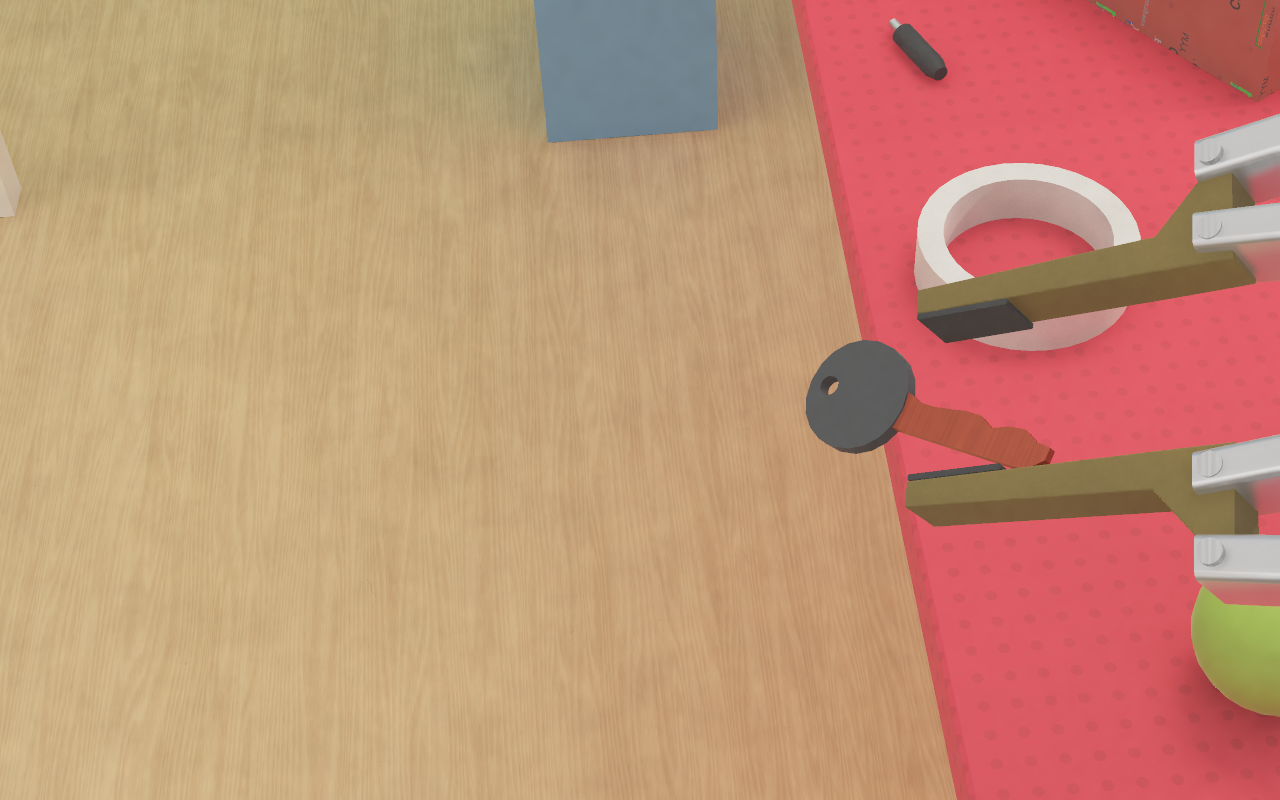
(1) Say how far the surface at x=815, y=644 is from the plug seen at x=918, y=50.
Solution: 93.8 centimeters.
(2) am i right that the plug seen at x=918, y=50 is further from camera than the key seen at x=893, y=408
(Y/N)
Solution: Y.
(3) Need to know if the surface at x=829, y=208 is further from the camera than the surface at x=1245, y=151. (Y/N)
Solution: Y.
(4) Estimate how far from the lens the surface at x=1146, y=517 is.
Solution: 79.7 centimeters.
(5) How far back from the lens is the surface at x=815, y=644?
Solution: 183.9 centimeters.
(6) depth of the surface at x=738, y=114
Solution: 237.7 centimeters.
